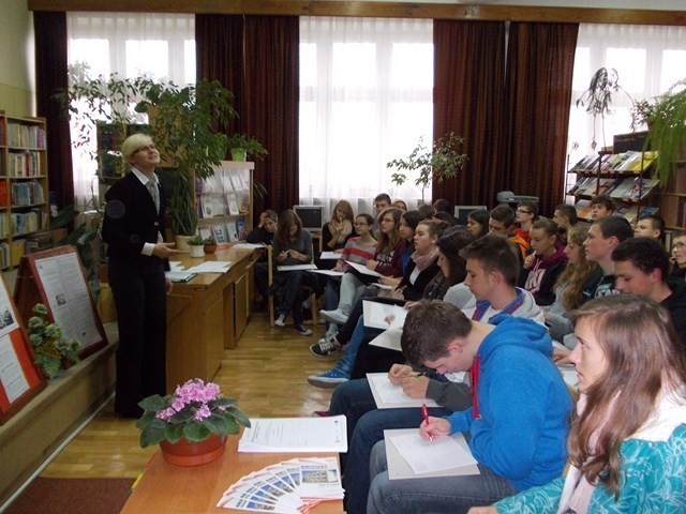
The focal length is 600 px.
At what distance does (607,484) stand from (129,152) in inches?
109

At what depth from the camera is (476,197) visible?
25.3 ft

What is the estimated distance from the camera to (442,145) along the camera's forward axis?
7.46 meters

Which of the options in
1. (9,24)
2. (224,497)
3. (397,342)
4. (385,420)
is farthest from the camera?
(9,24)

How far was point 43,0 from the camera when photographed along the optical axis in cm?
709

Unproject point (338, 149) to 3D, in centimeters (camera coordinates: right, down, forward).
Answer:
(-6, -137, 759)

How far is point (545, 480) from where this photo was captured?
5.41 feet

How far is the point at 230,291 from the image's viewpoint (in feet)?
15.6

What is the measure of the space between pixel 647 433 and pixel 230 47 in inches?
279

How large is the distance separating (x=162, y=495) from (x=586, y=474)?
104 centimetres

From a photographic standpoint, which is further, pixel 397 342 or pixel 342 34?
pixel 342 34

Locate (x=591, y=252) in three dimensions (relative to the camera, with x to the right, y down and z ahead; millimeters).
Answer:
(1315, -26, 3168)

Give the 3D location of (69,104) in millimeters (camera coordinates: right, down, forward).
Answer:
(-2691, -1501, 5871)

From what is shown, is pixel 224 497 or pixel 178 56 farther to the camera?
pixel 178 56

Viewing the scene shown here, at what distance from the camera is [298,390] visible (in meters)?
3.91

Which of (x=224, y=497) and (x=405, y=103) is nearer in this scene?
(x=224, y=497)

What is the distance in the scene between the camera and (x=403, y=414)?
224cm

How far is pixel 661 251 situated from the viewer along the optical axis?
244cm

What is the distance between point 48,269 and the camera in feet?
10.5

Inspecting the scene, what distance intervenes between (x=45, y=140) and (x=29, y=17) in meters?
1.51

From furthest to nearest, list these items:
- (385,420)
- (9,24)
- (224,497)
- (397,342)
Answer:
(9,24), (397,342), (385,420), (224,497)

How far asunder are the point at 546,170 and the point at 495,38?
5.84ft

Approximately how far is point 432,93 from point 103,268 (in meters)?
4.94
